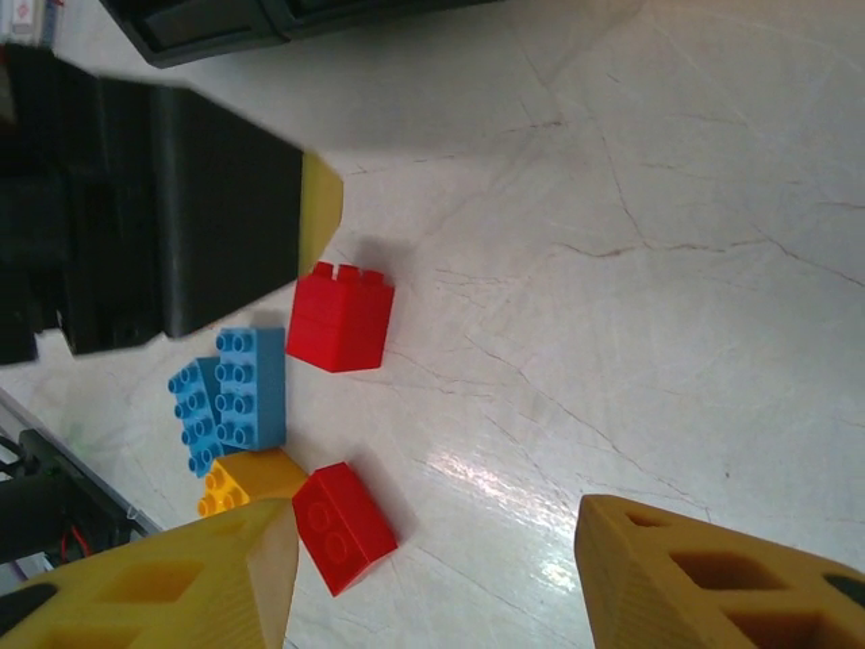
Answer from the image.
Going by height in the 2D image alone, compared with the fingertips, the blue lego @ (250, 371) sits higher.
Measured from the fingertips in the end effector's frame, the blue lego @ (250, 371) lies 0.093 m to the left, 0.070 m down and 0.168 m forward.
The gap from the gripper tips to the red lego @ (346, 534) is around 0.157 m.
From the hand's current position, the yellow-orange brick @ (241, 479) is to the left.
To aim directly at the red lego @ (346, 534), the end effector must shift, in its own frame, down.
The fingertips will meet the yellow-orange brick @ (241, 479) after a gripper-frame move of 0.092 m to the left, 0.107 m down and 0.129 m forward.
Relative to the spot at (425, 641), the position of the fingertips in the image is higher.
